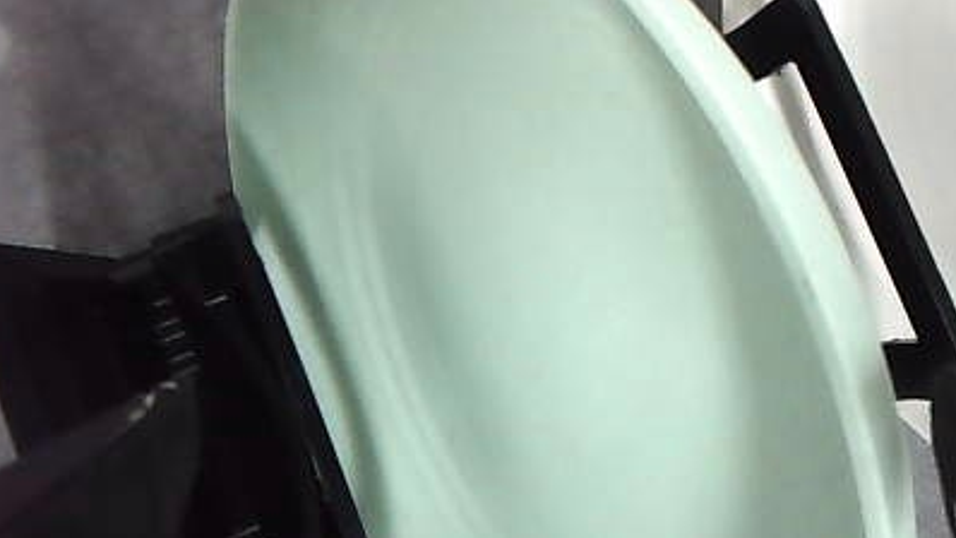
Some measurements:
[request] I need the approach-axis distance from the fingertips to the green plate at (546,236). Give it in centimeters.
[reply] 9.4 centimeters
